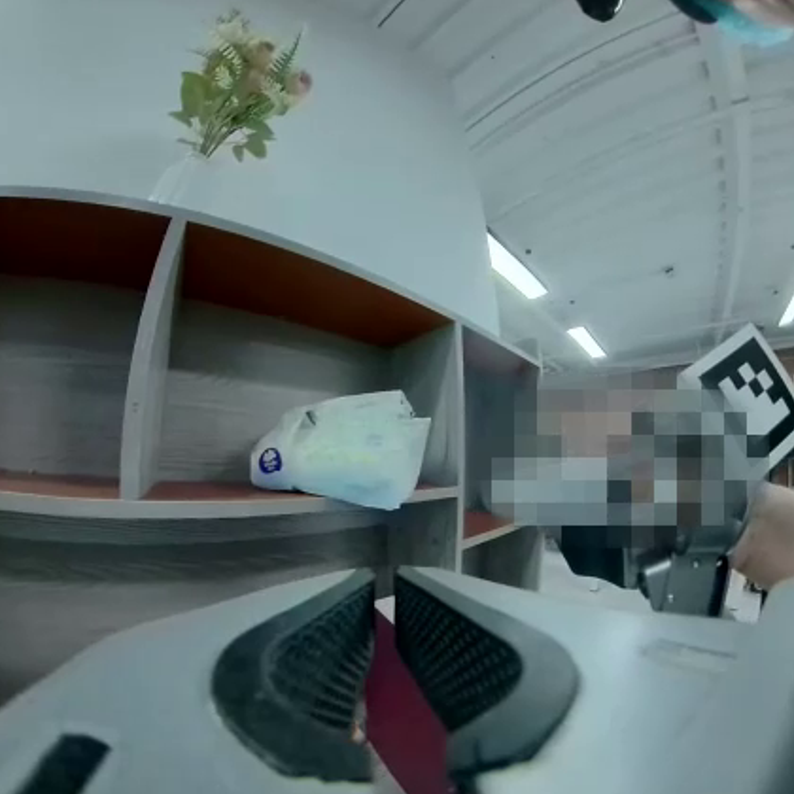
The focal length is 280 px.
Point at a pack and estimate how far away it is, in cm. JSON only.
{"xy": [343, 450], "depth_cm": 21.4}
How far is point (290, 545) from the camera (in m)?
0.33
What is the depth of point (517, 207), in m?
1.66
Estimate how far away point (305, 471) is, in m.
0.22
